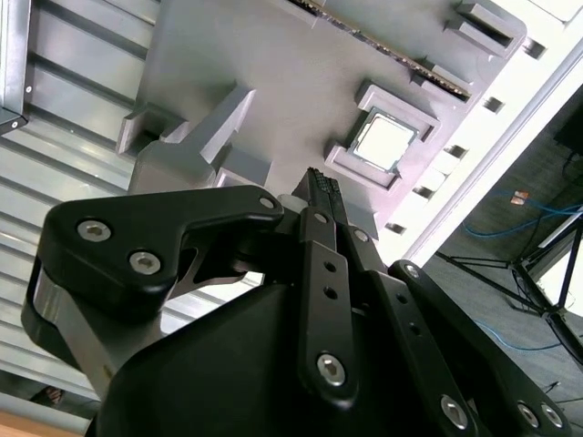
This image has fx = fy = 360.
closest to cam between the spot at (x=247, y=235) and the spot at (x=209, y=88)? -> The spot at (x=247, y=235).
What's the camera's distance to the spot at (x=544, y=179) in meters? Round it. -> 1.19 m.
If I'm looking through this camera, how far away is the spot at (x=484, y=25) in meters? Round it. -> 0.21 m.
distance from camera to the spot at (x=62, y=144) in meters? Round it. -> 0.29 m.
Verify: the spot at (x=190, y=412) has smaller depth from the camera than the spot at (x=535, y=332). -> Yes.
